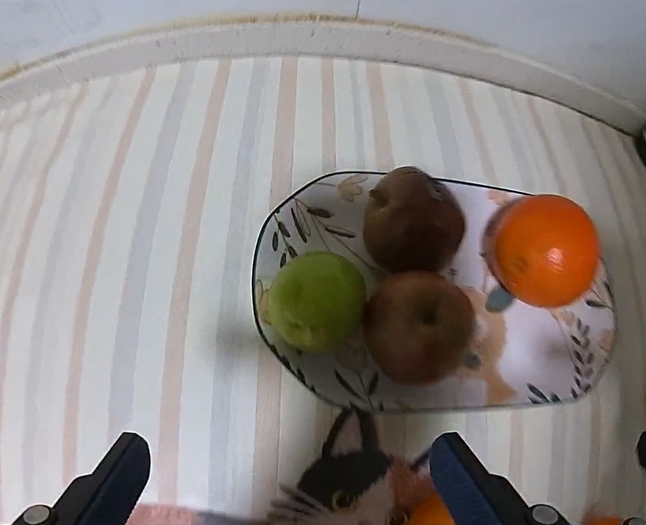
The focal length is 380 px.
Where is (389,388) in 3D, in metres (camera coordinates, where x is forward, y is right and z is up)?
(0.216, 0.041, -0.074)

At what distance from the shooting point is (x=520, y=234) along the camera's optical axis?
0.693ft

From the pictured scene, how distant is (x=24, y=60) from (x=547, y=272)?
533 mm

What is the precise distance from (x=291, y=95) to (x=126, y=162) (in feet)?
0.516

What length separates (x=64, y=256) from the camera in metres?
0.253

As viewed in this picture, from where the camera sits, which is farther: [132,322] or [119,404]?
[132,322]

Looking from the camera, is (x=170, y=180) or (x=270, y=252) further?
(x=170, y=180)

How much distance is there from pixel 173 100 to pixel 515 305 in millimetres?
342

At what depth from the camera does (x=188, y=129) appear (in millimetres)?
304

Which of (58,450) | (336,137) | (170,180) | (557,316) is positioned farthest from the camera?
(336,137)

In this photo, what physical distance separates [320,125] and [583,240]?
0.729 ft

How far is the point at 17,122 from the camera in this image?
0.312 metres

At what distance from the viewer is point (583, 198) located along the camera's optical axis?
0.313 m

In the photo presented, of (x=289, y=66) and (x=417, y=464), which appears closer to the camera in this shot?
(x=417, y=464)

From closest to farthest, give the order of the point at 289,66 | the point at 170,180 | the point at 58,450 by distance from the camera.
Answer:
the point at 58,450
the point at 170,180
the point at 289,66

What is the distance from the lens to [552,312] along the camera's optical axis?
25.4 cm

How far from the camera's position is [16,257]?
251 mm

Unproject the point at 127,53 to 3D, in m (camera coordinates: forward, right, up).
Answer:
(0.314, -0.192, 0.230)

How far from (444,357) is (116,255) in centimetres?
23.6

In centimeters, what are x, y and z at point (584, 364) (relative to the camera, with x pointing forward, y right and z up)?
(22.9, 19.9, -6.5)

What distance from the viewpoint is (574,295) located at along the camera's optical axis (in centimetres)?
20.7

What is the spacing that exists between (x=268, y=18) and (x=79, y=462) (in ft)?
1.351

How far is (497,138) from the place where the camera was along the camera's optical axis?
1.070 ft
